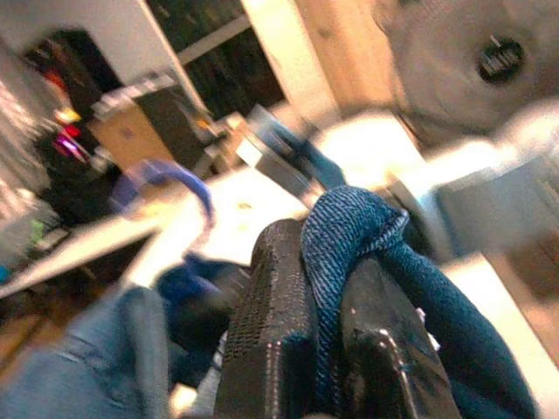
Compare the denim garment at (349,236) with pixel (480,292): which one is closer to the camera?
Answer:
the denim garment at (349,236)
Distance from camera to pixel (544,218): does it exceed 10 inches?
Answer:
no
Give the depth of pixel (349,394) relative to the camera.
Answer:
2.4 inches
